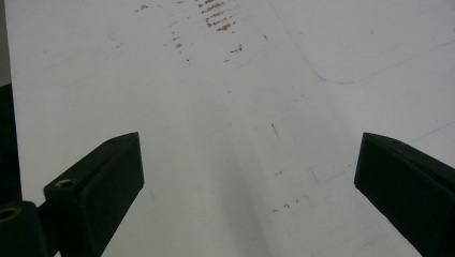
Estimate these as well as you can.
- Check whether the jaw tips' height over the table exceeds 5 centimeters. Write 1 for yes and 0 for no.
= 1
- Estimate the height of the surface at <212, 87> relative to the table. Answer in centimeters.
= 0.0
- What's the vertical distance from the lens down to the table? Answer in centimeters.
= 20.8
